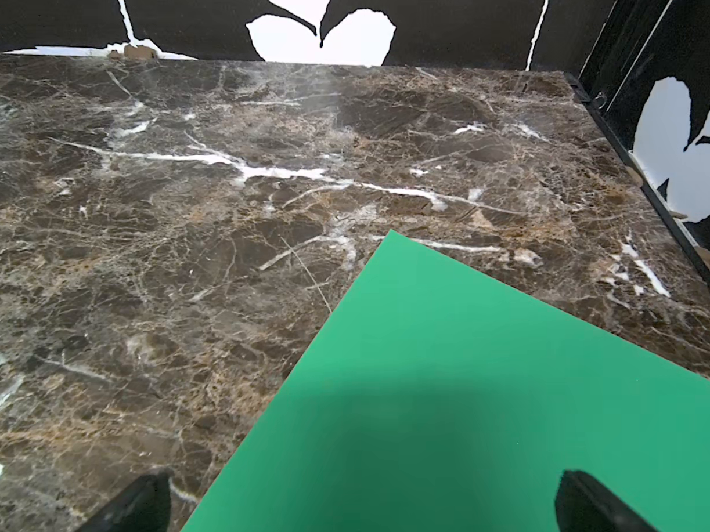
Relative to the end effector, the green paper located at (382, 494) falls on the right.
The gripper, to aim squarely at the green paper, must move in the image down.
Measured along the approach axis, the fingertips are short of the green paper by 4.0 cm.
